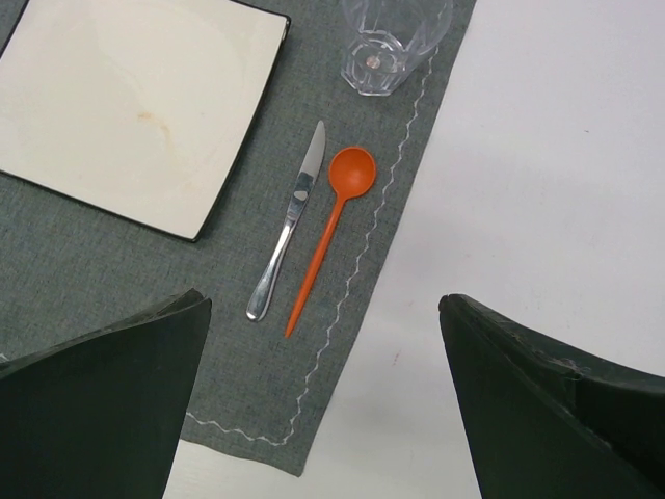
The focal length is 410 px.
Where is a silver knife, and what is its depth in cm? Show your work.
Pixel: (260, 300)
Opposite edges: (252, 320), (325, 128)
Span in pixels = √((325 − 252)² + (320 − 128)²) = 205 px
Real span ≈ 18.2 cm
Depth = focal length × real span / span in pixels = 410 × 18.2 / 205 = 36.4 cm
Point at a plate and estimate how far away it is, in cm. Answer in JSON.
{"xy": [130, 98], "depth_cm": 34.7}
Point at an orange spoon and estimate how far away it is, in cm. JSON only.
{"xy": [351, 172], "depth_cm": 35.9}
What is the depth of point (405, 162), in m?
0.374
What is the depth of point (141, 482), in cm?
9.8
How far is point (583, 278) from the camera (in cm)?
38.3
